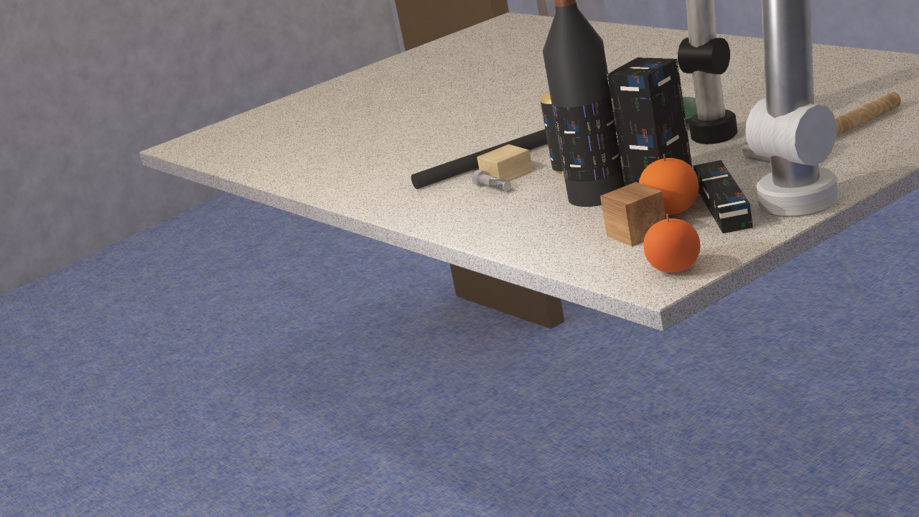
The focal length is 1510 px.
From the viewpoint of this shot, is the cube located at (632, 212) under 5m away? yes
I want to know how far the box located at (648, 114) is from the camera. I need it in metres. around 2.14m
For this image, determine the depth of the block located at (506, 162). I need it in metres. around 2.38m
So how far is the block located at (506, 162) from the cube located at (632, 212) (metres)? around 0.39m
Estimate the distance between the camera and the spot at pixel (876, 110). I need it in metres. around 2.32m
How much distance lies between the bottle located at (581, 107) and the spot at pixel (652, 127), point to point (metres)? around 0.11m
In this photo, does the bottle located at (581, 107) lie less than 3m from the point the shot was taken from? yes
